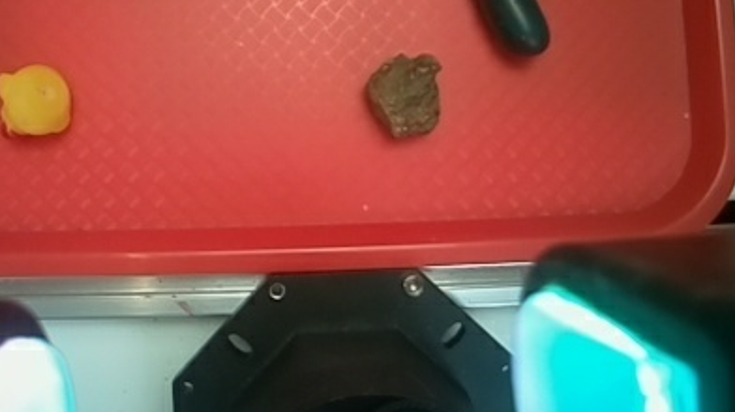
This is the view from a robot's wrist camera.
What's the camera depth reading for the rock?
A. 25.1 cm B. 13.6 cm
A
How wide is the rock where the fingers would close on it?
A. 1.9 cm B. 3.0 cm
B
